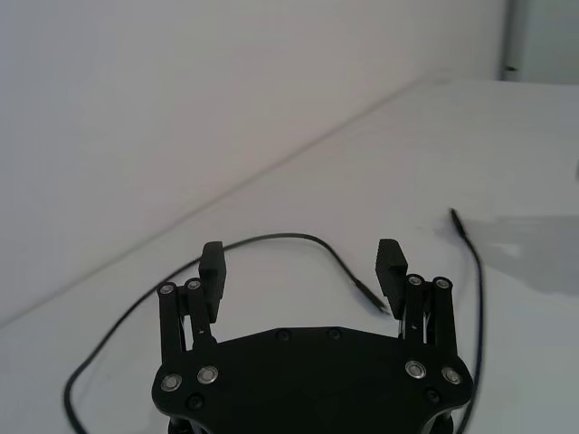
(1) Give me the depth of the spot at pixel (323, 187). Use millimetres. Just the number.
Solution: 457
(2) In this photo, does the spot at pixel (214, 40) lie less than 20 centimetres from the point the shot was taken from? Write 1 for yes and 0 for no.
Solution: 0
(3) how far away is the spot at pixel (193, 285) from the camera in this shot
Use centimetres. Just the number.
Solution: 15.0
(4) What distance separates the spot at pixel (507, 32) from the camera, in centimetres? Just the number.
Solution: 103.0
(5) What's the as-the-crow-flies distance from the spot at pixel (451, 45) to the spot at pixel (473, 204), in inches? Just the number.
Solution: 24.7
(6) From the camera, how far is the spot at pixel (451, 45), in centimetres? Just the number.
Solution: 84.2
